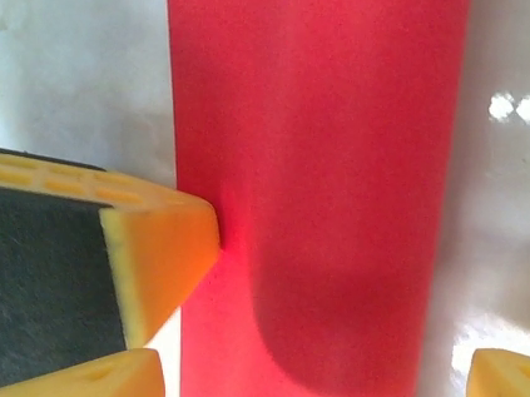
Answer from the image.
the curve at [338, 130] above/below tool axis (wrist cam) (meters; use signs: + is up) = 0.042
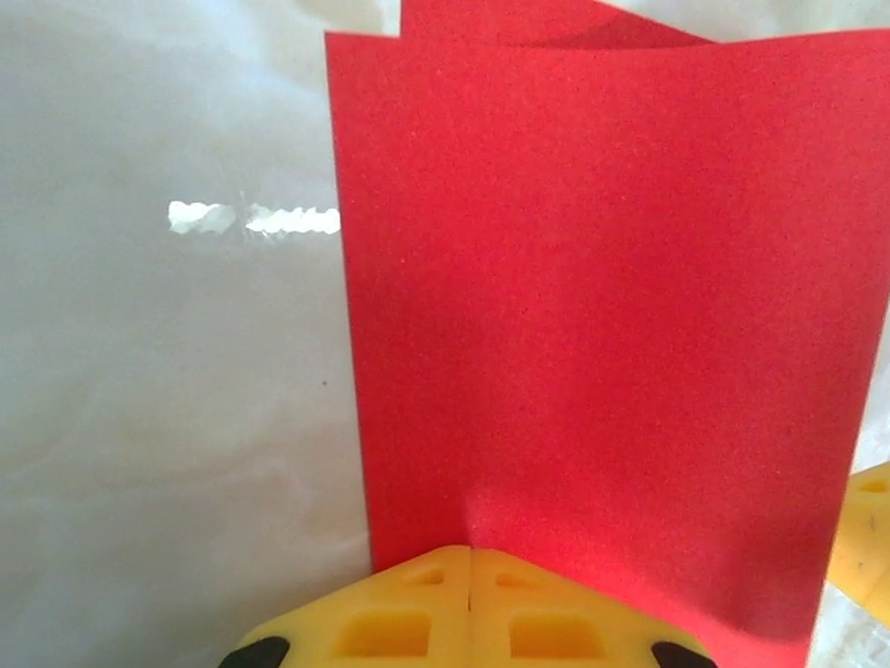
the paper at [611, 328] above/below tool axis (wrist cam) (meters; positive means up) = 0.036
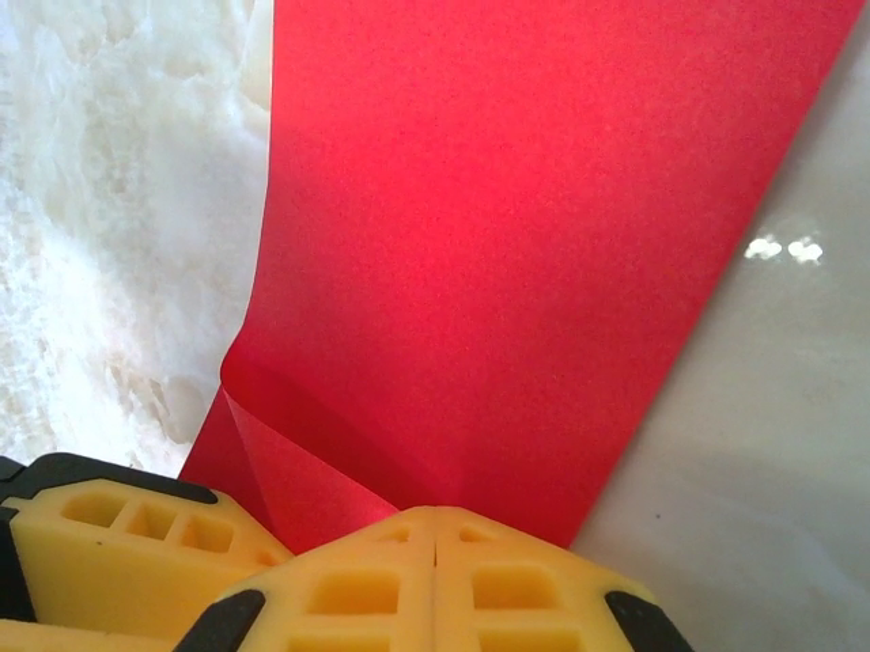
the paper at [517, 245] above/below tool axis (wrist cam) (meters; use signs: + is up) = 0.048
